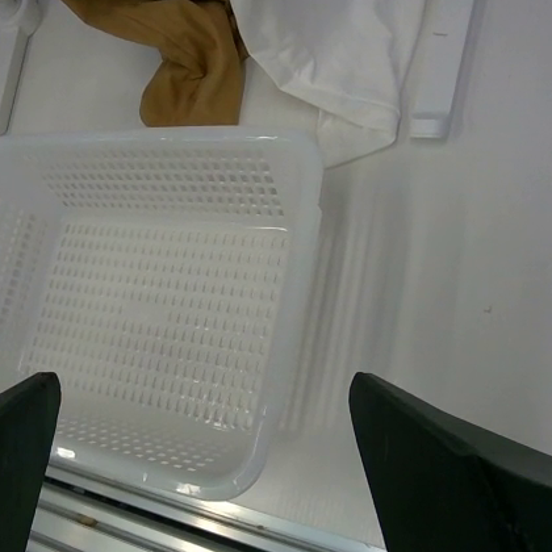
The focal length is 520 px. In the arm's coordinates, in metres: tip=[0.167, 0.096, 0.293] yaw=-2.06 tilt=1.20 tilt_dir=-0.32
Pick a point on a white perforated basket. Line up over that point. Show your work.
White perforated basket: at (134, 263)
Going straight down, the gripper lands at: (354, 435)
Error right in the image ≈ -0.199 m
Error up in the image ≈ 0.174 m
Image right, in the arm's axes = (cos(yaw), sin(yaw)) = (cos(-2.06), sin(-2.06)) = (-0.470, -0.883)
Image up, in the arm's axes = (-sin(yaw), cos(yaw)) = (0.883, -0.470)
Move = error right × image right + error up × image up = -0.199 × (-0.470, -0.883) + 0.174 × (0.883, -0.470) = (0.247, 0.094) m
Target = tip + move = (0.167, 0.096) + (0.247, 0.094) = (0.414, 0.190) m
Length of the move = √(0.247² + 0.094²) = 0.264 m
Lined up already (within 0.02 m)? 0.264 ≥ 0.02, so no
